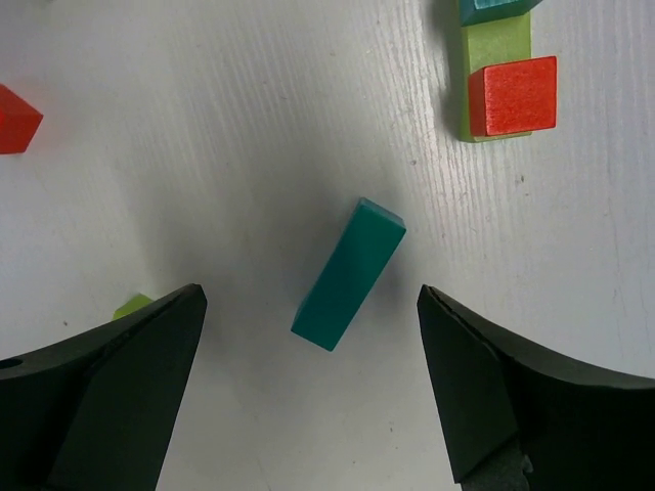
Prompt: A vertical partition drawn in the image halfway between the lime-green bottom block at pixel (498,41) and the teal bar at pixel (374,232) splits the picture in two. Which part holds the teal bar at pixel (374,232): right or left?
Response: Left.

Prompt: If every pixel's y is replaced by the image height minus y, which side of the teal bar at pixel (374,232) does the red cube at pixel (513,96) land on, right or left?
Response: Right.

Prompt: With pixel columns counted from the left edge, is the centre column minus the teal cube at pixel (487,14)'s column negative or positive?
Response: Negative.

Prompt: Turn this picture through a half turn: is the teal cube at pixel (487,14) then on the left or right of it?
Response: Left.

